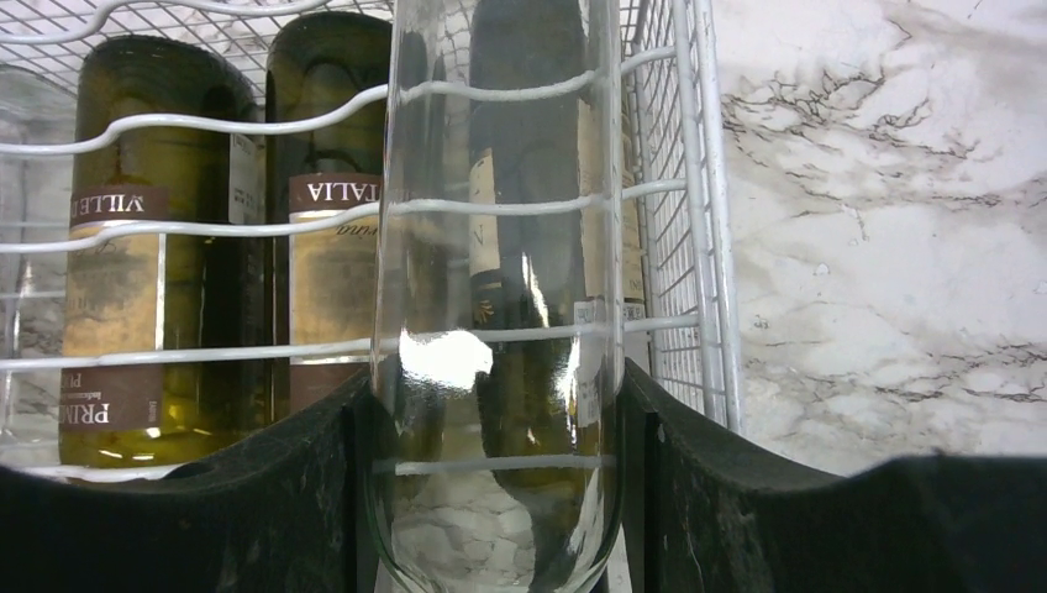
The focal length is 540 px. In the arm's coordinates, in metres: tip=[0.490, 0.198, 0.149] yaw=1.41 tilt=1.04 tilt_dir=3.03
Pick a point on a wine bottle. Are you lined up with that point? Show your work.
Wine bottle: pixel (162, 289)
Going straight down, the gripper lands at: (507, 368)
Offset right in the image ~ -0.150 m
Offset up in the image ~ 0.036 m
Image right, in the arm's axes = (cos(yaw), sin(yaw)) = (cos(1.41), sin(1.41)) = (0.160, 0.987)
Image up, in the arm's axes = (-sin(yaw), cos(yaw)) = (-0.987, 0.160)
Move = offset right * image right + offset up * image up = -0.150 * (0.160, 0.987) + 0.036 * (-0.987, 0.160) = (-0.060, -0.142) m
Target = tip + move = (0.490, 0.198) + (-0.060, -0.142) = (0.430, 0.056) m
Distance to move = sqrt((-0.060)**2 + (-0.142)**2) = 0.154 m
Lined up (within 0.02 m)? 0.154 >= 0.02, so no
